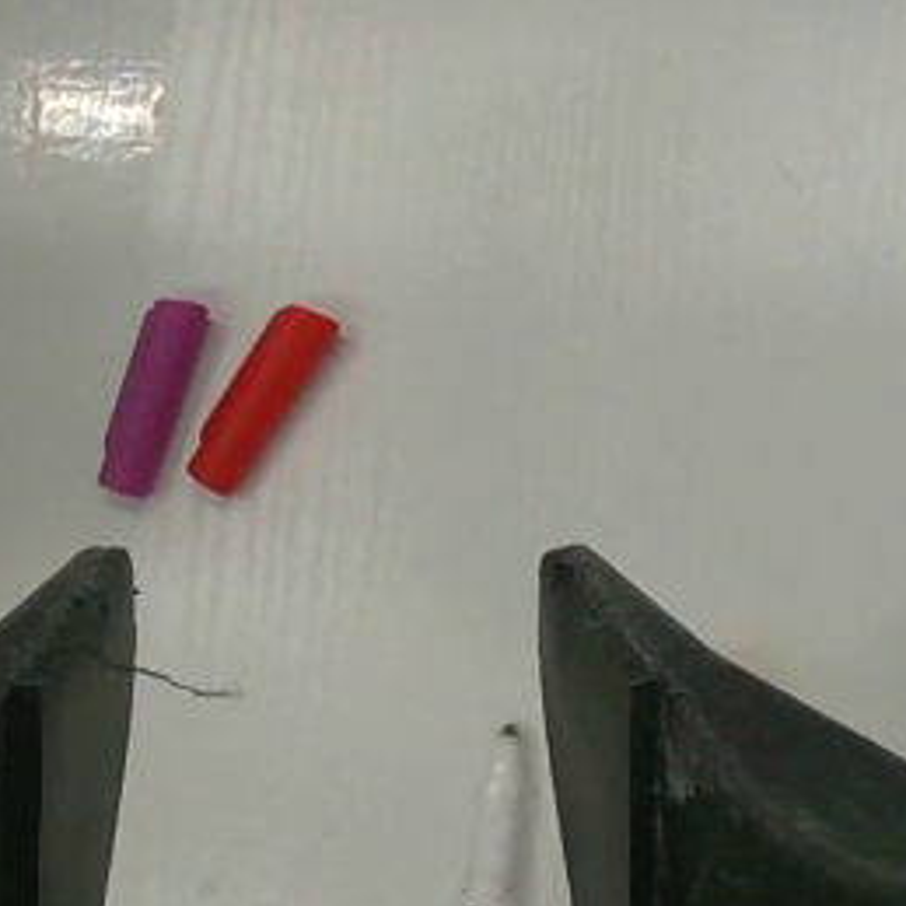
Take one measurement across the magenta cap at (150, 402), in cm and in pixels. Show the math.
True span ≈ 4.1 cm
Opposite edges: (121, 490), (184, 301)
Apparent span = √((184 − 121)² + (490 − 301)²) = 199 px
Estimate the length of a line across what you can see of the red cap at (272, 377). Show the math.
True span ≈ 4.0 cm
Opposite edges: (204, 481), (316, 312)
Apparent span = √((316 − 204)² + (481 − 312)²) = 203 px
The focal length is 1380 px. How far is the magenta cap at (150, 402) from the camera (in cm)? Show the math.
Distance from the camera = focal length × true span / apparent span = 1380 × 4.1 / 199 = 28.4 cm
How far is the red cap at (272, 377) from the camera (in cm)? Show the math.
Distance from the camera = focal length × true span / apparent span = 1380 × 4.0 / 203 = 27.2 cm
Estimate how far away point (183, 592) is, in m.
0.281
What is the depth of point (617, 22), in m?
0.269
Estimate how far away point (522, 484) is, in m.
0.263
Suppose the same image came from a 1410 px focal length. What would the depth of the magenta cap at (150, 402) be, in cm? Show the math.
Distance from the camera = focal length × true span / apparent span = 1410 × 4.1 / 199 = 29.1 cm
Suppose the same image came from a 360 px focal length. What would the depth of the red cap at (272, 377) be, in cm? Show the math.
Distance from the camera = focal length × true span / apparent span = 360 × 4.0 / 203 = 7.1 cm
